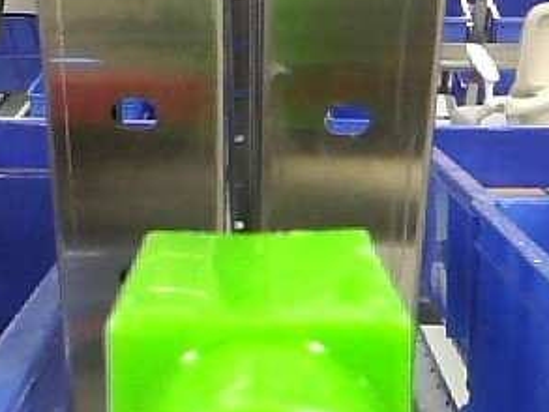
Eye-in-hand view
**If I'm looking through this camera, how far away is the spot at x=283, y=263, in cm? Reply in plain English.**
The spot at x=283, y=263 sits 11.2cm from the camera.

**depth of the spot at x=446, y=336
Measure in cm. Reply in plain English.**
The distance between the lens and the spot at x=446, y=336 is 69.6cm.

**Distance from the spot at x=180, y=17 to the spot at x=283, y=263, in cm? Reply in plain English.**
Straight-line distance, the spot at x=283, y=263 to the spot at x=180, y=17: 14.0cm.

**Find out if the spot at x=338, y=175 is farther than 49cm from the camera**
No.

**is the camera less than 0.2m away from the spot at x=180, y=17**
No.

